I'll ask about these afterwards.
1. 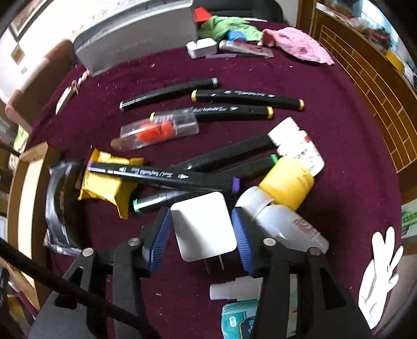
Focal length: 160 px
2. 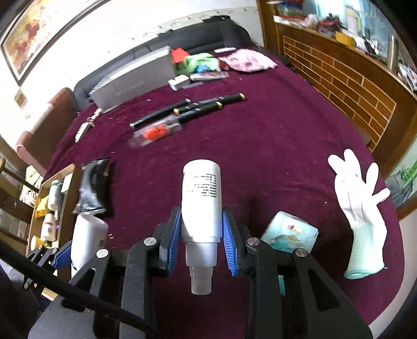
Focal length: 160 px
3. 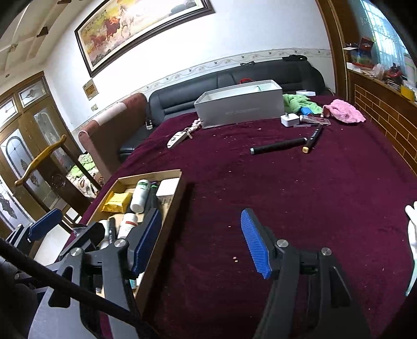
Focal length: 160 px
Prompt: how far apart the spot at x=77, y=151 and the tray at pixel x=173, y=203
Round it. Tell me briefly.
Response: About 337cm apart.

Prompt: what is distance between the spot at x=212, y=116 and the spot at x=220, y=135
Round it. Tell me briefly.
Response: I get 8cm.

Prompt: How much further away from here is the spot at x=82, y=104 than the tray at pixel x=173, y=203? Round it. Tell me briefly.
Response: 175cm more distance.

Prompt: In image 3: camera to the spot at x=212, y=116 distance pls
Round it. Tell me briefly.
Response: 51cm or so.

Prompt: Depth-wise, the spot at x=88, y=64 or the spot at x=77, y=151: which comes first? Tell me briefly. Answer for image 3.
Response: The spot at x=88, y=64 is the nearer one.

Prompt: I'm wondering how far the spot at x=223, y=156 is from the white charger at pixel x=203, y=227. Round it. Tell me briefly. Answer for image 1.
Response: Just about 7cm.

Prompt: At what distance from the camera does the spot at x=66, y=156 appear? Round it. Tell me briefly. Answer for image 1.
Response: Its depth is about 21cm.

